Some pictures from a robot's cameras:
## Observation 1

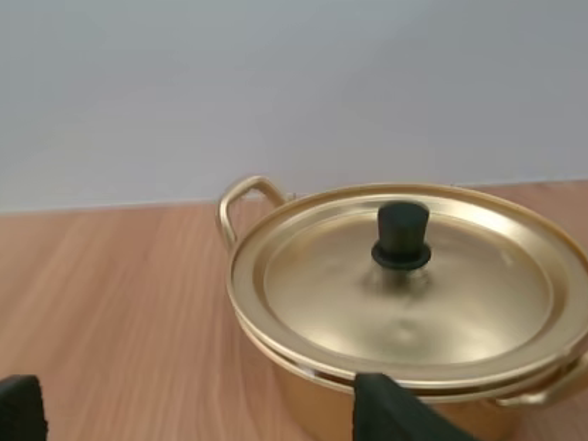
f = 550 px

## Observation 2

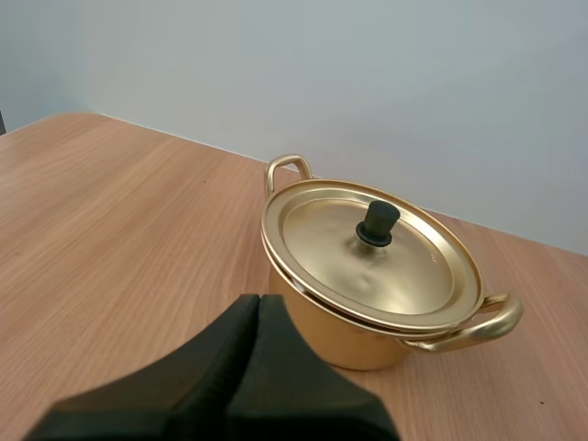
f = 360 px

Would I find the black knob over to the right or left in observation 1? right
